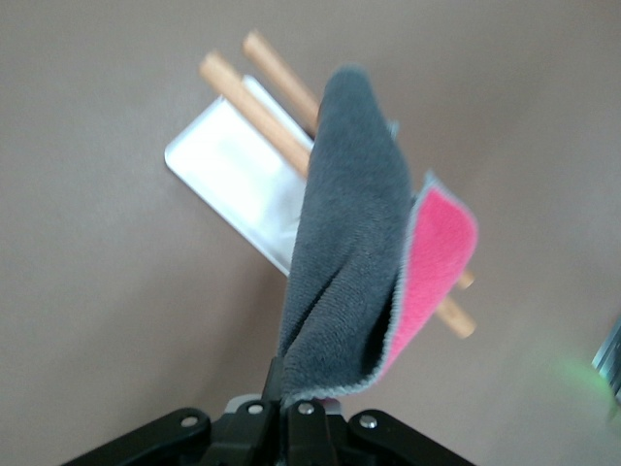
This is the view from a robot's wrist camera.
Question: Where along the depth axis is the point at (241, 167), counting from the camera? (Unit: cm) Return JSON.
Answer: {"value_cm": 32.4}

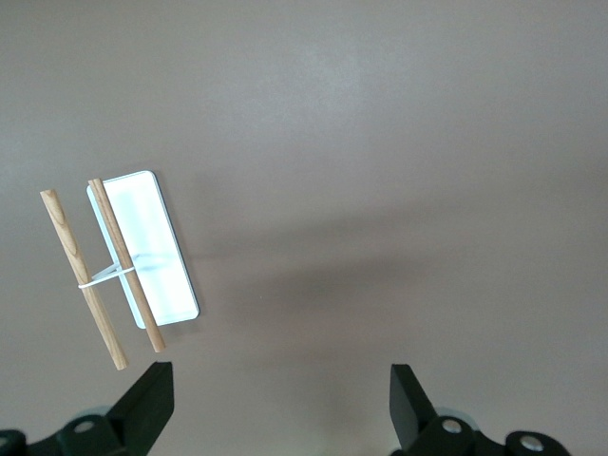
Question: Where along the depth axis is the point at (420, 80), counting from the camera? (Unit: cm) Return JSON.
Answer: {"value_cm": 48.8}

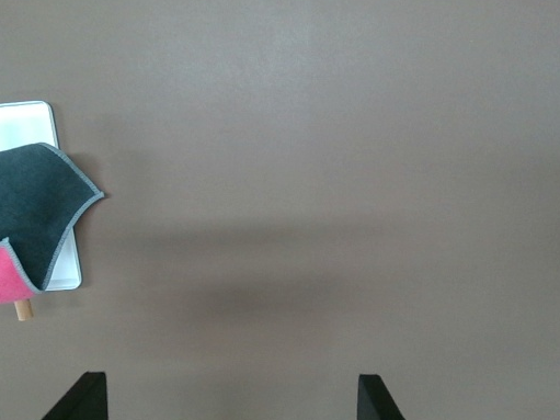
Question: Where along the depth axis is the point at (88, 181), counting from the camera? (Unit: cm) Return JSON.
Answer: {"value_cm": 50.7}

